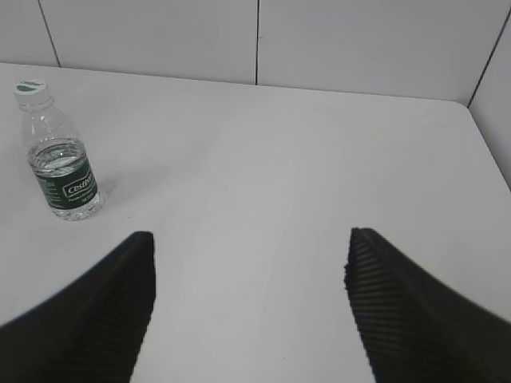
Q: A hand reaching in from which edge of the photo is less likely to knock the white cap located at (x=30, y=92), left or right?
A: right
Q: In a per-half count of items, which half's total, left or right, does the bottle located at (x=56, y=149) not add to?
A: right
